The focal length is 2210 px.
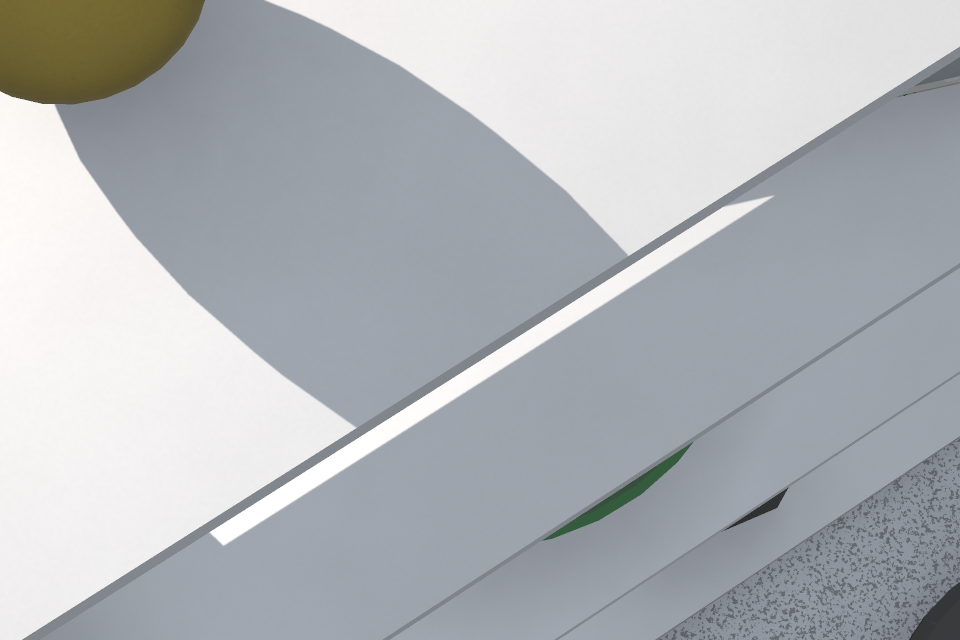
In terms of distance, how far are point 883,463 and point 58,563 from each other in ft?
1.963

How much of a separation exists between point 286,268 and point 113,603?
188mm

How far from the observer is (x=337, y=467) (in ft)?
1.699

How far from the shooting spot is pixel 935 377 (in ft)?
2.327

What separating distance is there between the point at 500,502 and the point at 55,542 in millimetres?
197

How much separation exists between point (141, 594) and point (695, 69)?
21.8 cm

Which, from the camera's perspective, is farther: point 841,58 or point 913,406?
point 913,406

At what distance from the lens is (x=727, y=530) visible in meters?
0.876

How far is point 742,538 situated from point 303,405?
0.559 metres

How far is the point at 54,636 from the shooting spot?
50.6 centimetres

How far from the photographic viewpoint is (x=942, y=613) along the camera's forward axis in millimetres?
855

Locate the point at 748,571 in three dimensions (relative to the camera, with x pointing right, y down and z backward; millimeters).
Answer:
(106, 99, -871)

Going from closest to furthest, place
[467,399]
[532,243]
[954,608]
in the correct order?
1. [532,243]
2. [467,399]
3. [954,608]

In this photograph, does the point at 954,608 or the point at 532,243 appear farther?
the point at 954,608

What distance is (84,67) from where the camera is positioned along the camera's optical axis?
323 millimetres

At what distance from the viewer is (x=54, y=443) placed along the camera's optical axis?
336mm

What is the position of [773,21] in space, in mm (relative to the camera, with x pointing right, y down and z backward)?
(47, -48, -356)

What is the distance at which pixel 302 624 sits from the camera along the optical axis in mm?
507

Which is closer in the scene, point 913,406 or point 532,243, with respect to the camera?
point 532,243

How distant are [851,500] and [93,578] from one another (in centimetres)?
58.8

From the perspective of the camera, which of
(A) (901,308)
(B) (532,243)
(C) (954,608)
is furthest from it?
(C) (954,608)

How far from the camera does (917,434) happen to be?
2.913 ft

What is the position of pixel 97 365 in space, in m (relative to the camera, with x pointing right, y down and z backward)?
(-0.059, 0.007, -0.339)
